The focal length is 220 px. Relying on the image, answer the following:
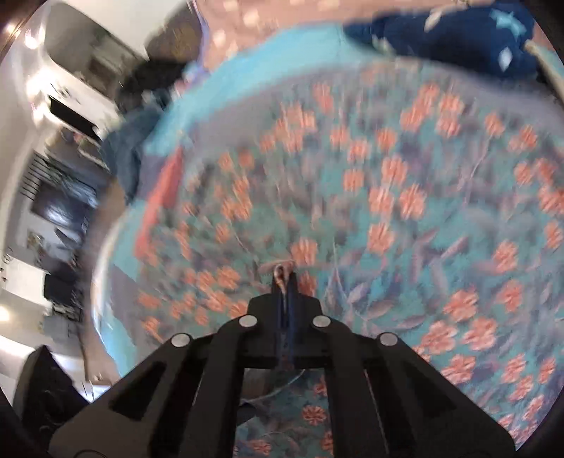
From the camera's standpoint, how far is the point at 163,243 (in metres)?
0.261

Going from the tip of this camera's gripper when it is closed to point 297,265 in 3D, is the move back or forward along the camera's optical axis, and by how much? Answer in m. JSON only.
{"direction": "forward", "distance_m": 0.022}

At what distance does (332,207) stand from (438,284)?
3.55 inches

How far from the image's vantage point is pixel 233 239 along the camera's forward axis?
193 millimetres

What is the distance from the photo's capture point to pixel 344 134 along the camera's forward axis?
0.168m

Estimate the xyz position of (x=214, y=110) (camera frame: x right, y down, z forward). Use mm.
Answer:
(-152, -254, 424)

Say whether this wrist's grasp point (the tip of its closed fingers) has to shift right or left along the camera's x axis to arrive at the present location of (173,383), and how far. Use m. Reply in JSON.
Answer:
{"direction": "left", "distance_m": 0.033}

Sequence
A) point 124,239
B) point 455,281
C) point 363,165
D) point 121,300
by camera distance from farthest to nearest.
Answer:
point 124,239
point 121,300
point 363,165
point 455,281

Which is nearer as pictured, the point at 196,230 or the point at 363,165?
the point at 363,165

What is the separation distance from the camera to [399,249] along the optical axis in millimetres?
119

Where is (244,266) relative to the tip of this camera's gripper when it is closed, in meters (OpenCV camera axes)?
(-0.032, -0.001, 0.046)

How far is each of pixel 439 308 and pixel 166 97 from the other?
1070mm

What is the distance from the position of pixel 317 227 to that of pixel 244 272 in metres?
0.070

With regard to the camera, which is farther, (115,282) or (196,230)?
(115,282)

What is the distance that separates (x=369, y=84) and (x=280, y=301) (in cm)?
21.0

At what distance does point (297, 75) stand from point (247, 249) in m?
0.284

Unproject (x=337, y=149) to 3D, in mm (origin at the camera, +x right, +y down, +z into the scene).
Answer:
(45, -60, 167)

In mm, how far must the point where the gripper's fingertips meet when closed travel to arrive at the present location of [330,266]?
33

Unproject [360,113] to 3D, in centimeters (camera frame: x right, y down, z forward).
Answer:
(6.9, -9.7, 16.6)

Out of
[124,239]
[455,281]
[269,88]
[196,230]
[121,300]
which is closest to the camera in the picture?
[455,281]

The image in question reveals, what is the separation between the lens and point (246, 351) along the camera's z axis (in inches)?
2.63

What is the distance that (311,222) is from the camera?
158 mm

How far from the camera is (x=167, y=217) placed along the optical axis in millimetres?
286

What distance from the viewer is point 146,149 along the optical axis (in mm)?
634

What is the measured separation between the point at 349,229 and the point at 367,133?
83mm

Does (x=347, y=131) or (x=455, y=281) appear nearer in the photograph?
(x=455, y=281)

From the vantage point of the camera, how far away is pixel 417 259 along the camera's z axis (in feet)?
0.363
